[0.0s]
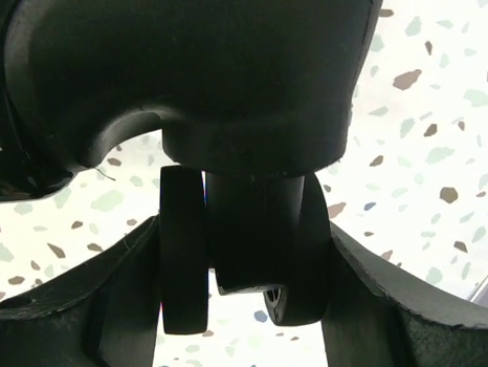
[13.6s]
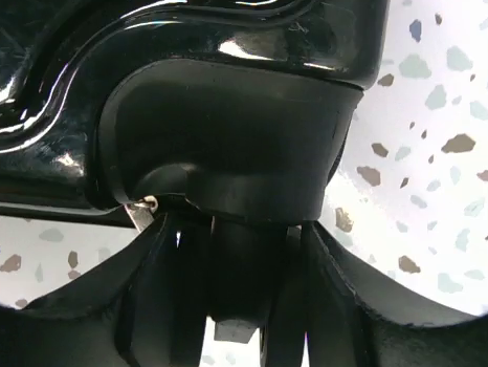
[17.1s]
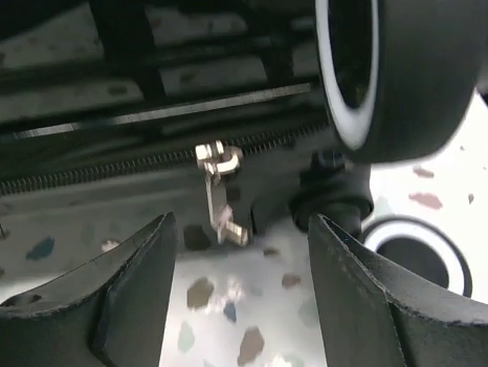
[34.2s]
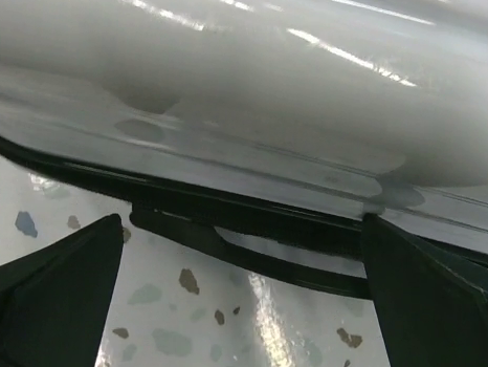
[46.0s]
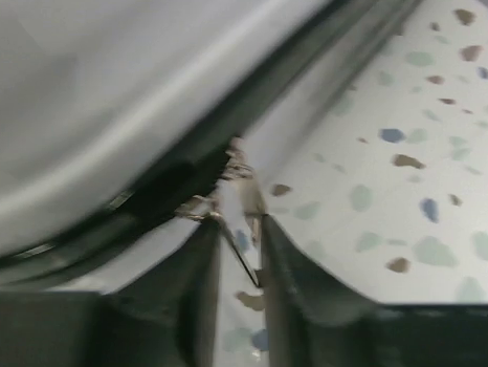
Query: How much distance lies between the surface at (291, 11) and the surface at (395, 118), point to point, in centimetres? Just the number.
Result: 17.7
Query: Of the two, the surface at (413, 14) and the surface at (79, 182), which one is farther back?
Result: surface at (413, 14)
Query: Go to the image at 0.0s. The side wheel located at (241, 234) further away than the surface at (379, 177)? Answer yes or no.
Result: No.
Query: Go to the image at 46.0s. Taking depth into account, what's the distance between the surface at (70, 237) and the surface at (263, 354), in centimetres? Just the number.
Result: 14.2
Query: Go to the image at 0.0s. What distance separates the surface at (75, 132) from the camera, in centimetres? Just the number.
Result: 9.0
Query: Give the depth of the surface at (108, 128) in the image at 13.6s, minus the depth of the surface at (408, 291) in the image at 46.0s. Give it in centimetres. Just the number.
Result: -12.5
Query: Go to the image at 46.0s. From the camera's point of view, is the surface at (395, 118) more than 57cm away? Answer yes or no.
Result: No.
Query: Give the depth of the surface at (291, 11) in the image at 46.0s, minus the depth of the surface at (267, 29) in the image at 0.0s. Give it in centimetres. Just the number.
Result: 5.3
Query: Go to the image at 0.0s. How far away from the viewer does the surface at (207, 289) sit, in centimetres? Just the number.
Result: 11.8
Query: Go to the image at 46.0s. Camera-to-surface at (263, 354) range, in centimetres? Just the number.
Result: 21.7
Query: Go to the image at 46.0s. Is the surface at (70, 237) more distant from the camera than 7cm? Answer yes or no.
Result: Yes.
